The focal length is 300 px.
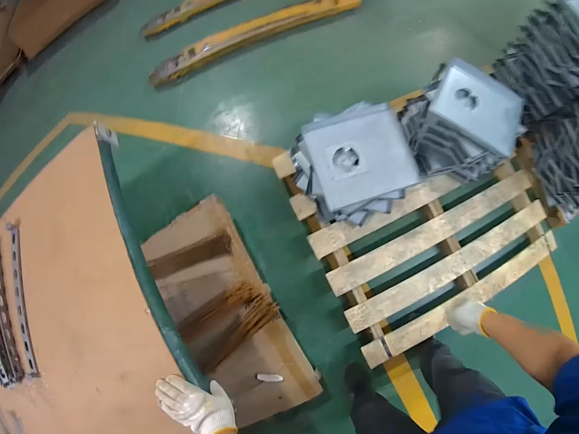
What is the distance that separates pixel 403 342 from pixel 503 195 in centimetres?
78.5

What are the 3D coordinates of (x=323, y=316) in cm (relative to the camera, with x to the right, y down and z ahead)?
(13.4, 40.0, 117.2)

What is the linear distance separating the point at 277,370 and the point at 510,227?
1161 millimetres

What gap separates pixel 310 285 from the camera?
119.5 cm

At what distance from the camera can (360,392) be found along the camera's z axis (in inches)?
41.56

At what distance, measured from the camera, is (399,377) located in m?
1.09

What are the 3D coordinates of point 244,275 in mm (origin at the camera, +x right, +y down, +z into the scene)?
(-172, 220, 1119)

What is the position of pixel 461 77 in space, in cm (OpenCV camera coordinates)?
(61.2, -52.2, 89.0)

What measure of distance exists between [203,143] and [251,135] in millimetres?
240

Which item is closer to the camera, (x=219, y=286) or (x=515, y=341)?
(x=515, y=341)

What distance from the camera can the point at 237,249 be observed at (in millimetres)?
1154

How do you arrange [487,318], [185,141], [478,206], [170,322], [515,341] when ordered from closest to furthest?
[515,341] < [487,318] < [170,322] < [478,206] < [185,141]

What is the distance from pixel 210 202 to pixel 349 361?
869 mm

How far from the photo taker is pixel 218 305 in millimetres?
1060

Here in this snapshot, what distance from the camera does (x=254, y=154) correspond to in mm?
1326

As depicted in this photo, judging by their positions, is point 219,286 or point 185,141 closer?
point 219,286

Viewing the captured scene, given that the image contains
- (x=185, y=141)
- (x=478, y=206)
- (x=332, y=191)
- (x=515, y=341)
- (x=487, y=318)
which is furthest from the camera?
(x=185, y=141)

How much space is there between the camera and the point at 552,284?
3.343 ft

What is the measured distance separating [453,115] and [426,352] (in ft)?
2.87

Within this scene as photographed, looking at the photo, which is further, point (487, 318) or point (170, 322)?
point (170, 322)

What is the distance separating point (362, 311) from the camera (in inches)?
42.85

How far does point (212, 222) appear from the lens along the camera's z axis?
116.8 centimetres

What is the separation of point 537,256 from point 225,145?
1.54 metres
